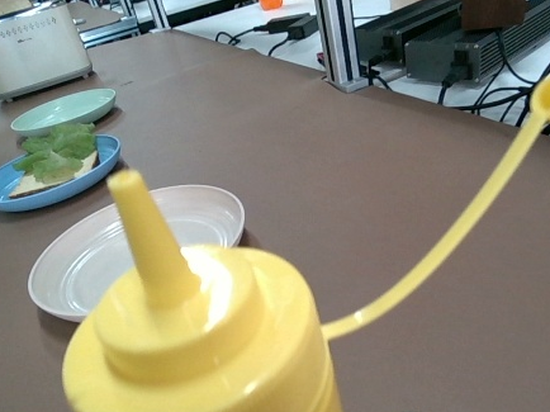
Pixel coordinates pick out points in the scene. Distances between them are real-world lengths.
* **Euclidean pixel column 270, row 241–pixel column 4, row 95:** 43 inches.
* **pixel column 270, row 241 range from camera:** 17 inches.
* **pixel column 8, row 365 camera depth:** 15 inches.
* **pixel column 316, row 363 range from camera:** 4 inches.
* **pixel column 434, row 325 depth from viewpoint:** 12 inches.
* **farther target (pixel column 4, row 95, pixel column 273, row 402):** Pixel column 4, row 95.
* **3D dist pixel column 273, row 402 to pixel column 8, row 365:** 14 inches.
* **viewer distance to pixel column 526, row 346:** 11 inches.
